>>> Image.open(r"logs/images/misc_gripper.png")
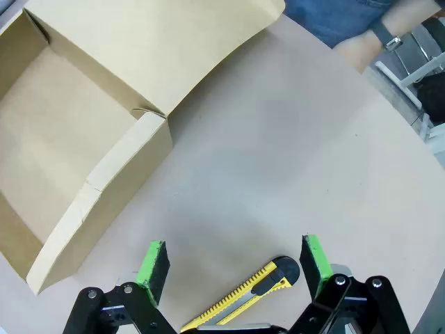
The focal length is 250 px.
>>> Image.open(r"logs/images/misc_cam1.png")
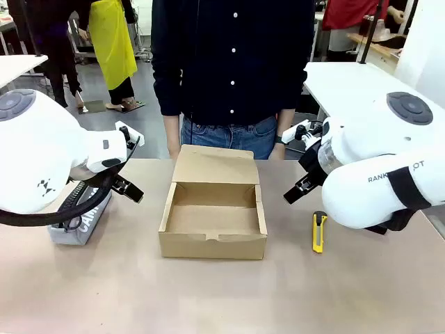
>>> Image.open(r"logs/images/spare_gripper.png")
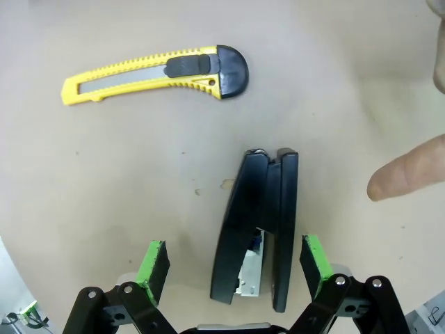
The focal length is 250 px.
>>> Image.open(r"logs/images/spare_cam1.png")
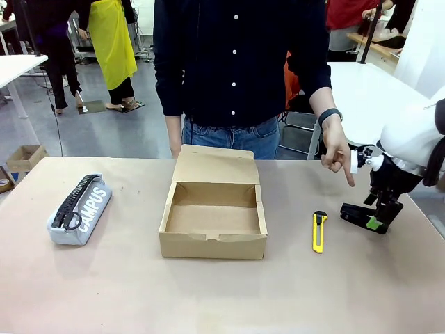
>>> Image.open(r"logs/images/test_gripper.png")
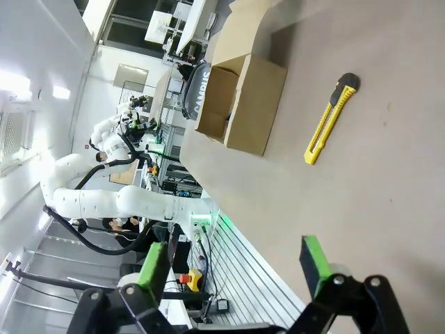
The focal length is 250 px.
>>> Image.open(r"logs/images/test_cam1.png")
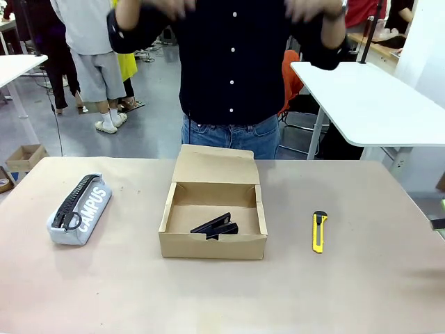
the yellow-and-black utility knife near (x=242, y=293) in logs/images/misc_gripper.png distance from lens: 0.236 m
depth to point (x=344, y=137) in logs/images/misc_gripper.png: 0.291 m
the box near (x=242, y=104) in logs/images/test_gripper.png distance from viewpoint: 0.447 m
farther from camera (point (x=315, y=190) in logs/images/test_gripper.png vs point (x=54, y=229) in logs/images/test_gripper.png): point (x=54, y=229) in logs/images/test_gripper.png
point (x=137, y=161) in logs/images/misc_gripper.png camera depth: 0.186 m
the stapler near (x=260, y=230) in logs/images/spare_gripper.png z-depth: 0.165 m
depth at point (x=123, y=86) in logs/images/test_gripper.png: 5.519 m
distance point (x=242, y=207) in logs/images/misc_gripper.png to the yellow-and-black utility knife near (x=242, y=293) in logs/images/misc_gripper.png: 0.090 m
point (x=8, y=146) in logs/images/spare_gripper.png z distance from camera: 0.190 m
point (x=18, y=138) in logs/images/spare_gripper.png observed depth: 0.187 m
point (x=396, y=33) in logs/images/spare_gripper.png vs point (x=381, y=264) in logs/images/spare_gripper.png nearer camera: point (x=396, y=33) in logs/images/spare_gripper.png
